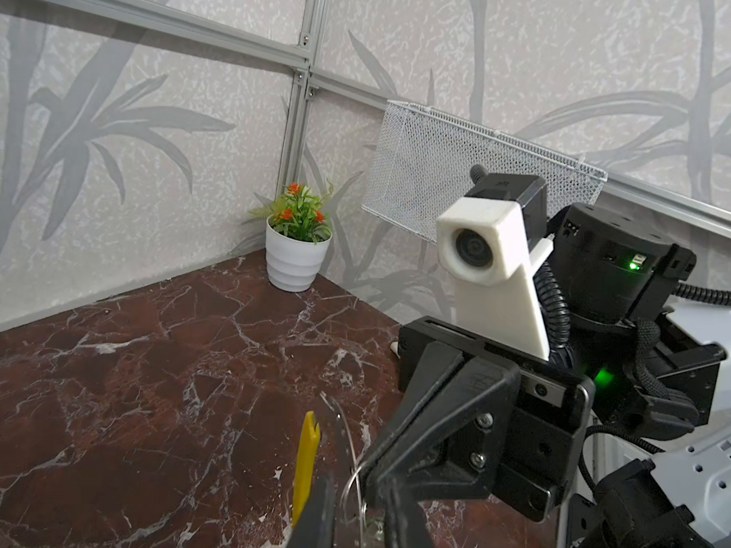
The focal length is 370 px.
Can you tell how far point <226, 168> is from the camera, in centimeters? roughly 74.5 cm
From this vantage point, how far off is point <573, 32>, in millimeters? roughly 571 mm
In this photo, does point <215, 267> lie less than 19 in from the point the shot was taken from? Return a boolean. false
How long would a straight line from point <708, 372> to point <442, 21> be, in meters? roughly 0.627 m
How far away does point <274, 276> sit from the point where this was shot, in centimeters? roughly 73.9 cm
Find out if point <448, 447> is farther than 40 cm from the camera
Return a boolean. false
